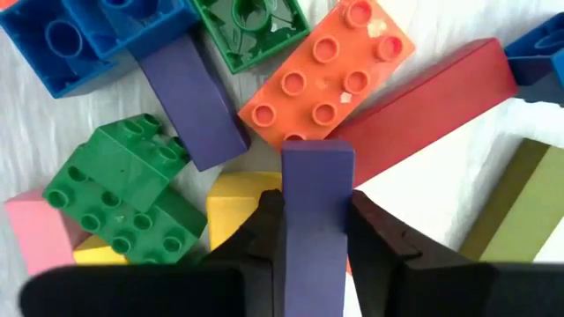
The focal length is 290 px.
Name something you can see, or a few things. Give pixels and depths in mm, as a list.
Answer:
- long red brick (423, 98): 109 mm
- green stepped brick (124, 180): 104 mm
- orange eight-stud brick (328, 76): 103 mm
- yellow brick (233, 202): 107 mm
- purple brick (315, 221): 99 mm

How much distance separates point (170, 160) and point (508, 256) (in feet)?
0.508

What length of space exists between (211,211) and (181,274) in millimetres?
75

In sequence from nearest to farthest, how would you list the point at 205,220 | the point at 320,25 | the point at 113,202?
1. the point at 320,25
2. the point at 113,202
3. the point at 205,220

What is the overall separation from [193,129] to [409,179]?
0.100 m

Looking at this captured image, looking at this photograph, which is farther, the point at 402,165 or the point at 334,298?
the point at 402,165

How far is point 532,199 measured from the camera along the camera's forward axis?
0.122 m

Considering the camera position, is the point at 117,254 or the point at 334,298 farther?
the point at 117,254

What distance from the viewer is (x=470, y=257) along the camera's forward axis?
137 mm

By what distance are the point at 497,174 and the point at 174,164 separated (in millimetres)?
146

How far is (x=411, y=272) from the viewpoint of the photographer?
5.5 cm

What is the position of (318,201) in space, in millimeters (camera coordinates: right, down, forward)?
(13, 14, 97)

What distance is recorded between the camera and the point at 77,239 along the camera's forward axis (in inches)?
5.51

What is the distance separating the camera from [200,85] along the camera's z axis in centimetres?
10.9

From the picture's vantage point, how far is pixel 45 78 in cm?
10.3

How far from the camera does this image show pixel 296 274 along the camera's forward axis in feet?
0.343

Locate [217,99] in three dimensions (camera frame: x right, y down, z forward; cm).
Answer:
(-2.5, -2.3, 11.1)

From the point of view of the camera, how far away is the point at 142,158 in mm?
104
